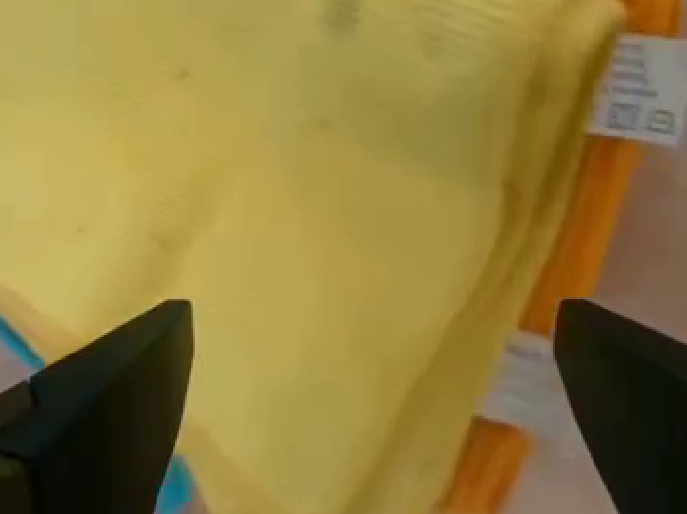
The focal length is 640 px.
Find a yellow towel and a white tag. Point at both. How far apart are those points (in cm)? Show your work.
Yellow towel: at (239, 113), depth: about 16.2 cm
White tag: at (650, 85), depth: about 16.4 cm
Difference in the image plane: about 10.6 cm
Depth difference = 16.4 - 16.2 = 0.2 cm
Distance = sqrt(difference in the image plane^2 + depth difference^2) = sqrt(10.6^2 + 0.2^2) = 10.6 cm
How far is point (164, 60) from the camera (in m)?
0.171
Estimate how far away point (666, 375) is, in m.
0.079
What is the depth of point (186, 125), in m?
0.170
